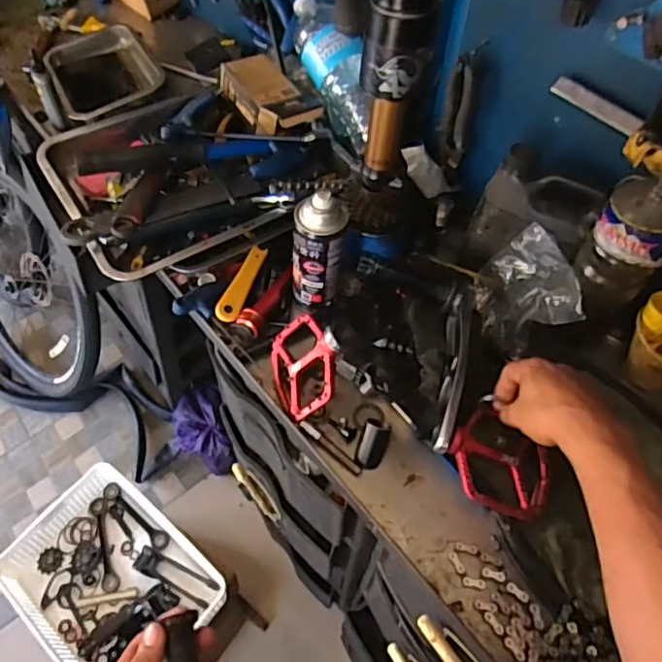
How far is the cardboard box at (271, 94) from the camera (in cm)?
84.5
